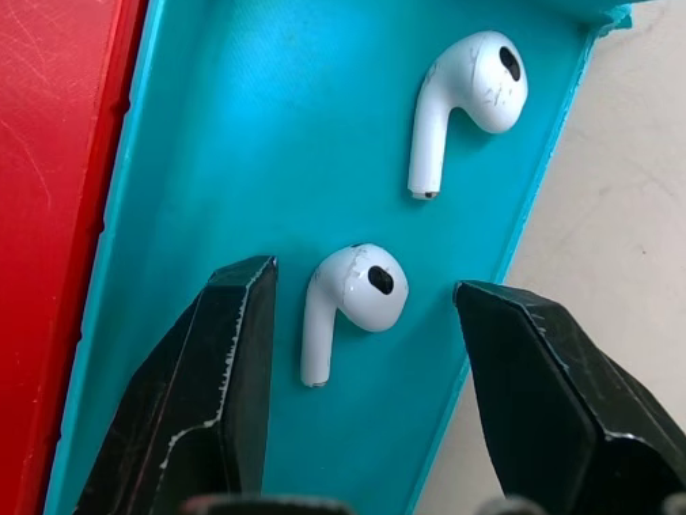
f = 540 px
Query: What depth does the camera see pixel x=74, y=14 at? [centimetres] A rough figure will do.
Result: 9
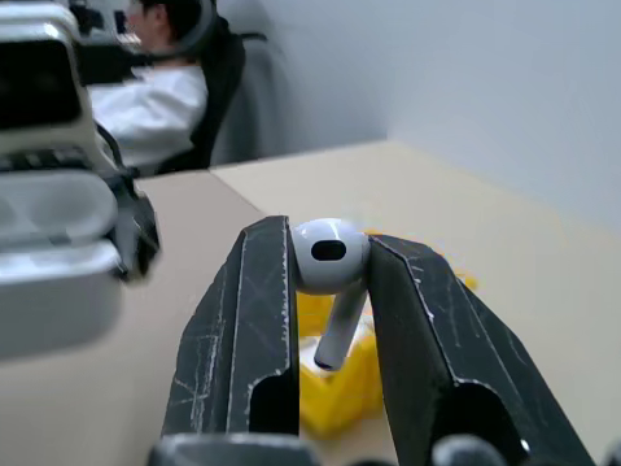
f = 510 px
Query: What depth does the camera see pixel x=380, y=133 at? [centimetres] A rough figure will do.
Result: 98
